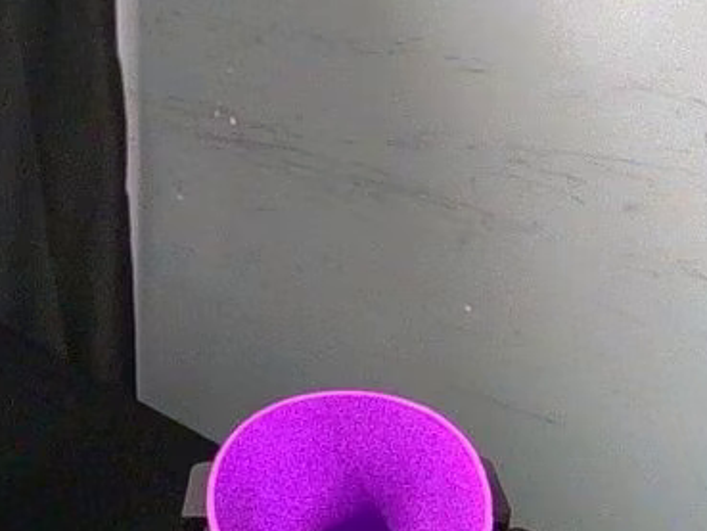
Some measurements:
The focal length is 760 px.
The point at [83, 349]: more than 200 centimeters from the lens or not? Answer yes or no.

No

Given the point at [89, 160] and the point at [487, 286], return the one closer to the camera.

point at [487, 286]

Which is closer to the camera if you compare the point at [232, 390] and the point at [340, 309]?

point at [340, 309]

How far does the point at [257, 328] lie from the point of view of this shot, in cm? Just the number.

93.2

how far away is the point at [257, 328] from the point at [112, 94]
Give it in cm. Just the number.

34.1

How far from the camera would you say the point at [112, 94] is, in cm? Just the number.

90.1

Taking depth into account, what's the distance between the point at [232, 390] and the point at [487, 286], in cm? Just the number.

39.6

